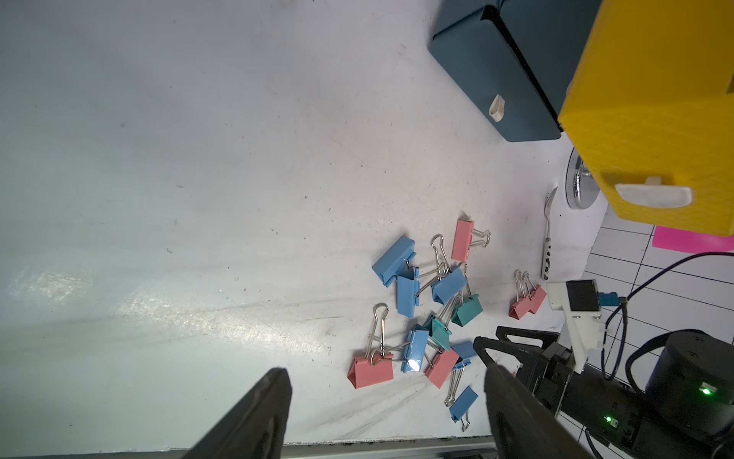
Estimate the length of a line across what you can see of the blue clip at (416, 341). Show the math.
True size: about 5.4 cm
Edge pixels: (409, 371), (421, 326)
Size in the image = sqrt((421 - 409)^2 + (371 - 326)^2) = 47 px
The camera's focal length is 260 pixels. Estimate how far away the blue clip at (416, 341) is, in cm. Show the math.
Depth = focal length * true size / size in the image = 260 * 5.4 / 47 = 29.9 cm
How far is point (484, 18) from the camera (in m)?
0.211
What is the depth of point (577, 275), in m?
0.664
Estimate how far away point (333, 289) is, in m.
0.254
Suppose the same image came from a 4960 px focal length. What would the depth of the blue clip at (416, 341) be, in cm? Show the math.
Depth = focal length * true size / size in the image = 4960 * 5.4 / 47 = 569.9 cm
